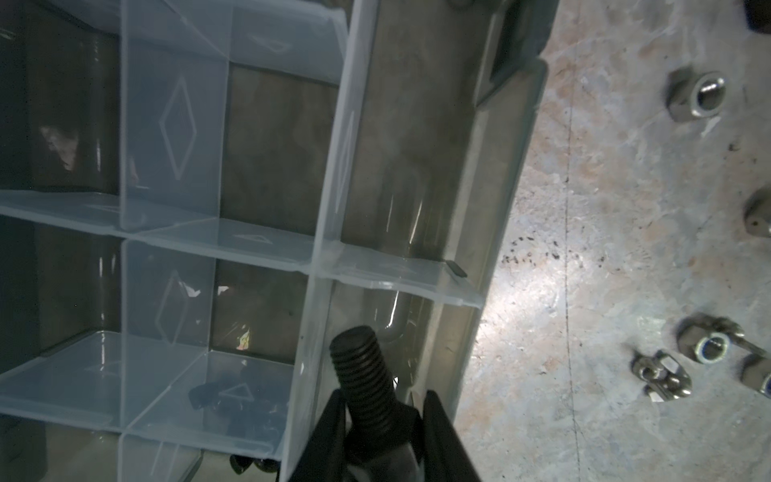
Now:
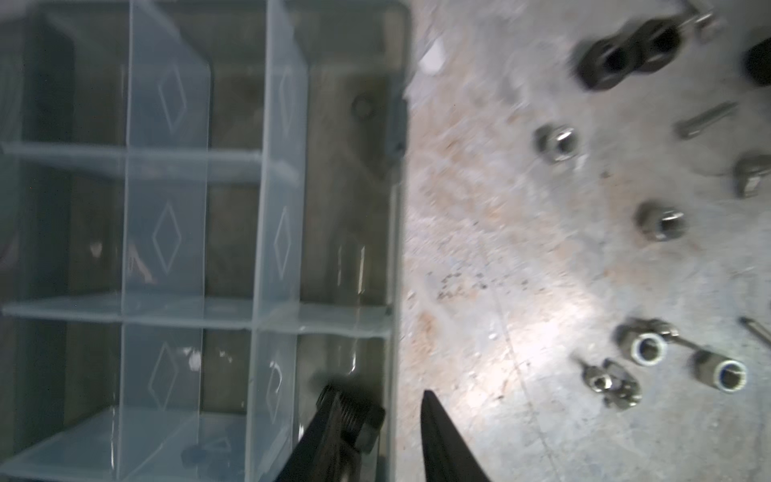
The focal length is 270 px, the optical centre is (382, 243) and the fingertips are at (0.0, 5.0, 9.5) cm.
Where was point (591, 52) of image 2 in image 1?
out of view
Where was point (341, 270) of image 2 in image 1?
[393, 211]
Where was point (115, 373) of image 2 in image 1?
[101, 292]
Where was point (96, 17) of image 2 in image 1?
out of view
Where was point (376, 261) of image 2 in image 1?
[437, 206]
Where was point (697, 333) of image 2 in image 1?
[759, 337]
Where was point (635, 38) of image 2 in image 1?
out of view
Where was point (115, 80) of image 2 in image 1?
out of view
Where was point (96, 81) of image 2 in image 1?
out of view
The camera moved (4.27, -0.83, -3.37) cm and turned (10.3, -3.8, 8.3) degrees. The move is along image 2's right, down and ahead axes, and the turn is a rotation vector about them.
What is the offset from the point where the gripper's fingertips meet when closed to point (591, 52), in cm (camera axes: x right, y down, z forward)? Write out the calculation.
Same point in image 1: out of view, so can't triangulate
Depth ≈ 15.5 cm
Right of the camera ≈ 12.1 cm
Down from the camera ≈ -10.3 cm
Offset = (right, down, depth) − fingertips = (12.1, -10.3, 15.5) − (0.0, 5.0, 9.5) = (12.1, -15.3, 6.0) cm
Is that point where the fingertips would close? no
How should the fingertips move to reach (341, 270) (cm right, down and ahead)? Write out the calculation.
Same point in image 1: (393, 211)
Lens distortion: small
Corrected for the turn = (393, 211) rotated by (-10.3, 3.8, -8.3) degrees = (410, 257)
Parallax in x = 410 − 341 = 69 px
Pixels from centre = 410 − 382 = 28 px
Depth = (focal length × move right − pixels from centre × move ahead) ÷ parallax = (270 × 4.27 − 28 × (-3.37)) ÷ 69 = (1152.9 − (-94.36)) ÷ 69 = 1247.26 ÷ 69 = 18.1 cm
Right of the camera = (x − centre x) × depth ÷ focal length = (341 − 382) × 18.1 ÷ 270 = -2.7 cm
Down from the camera = (y − centre y) × depth ÷ focal length = (270 − 243) × 18.1 ÷ 270 = 1.8 cm
Offset = (right, down, depth) − fingertips = (-2.7, 1.8, 18.1) − (0.0, 5.0, 9.5) = (-2.7, -3.2, 8.6) cm
Is that point where the fingertips would close? no
